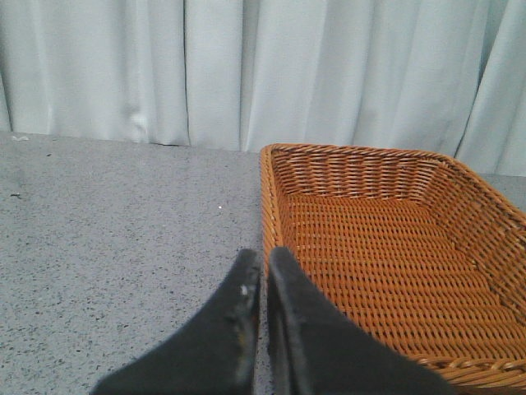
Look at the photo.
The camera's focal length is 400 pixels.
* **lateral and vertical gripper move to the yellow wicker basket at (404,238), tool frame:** right 5.9 inches and down 5.1 inches
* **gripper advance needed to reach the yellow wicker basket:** 10.8 inches
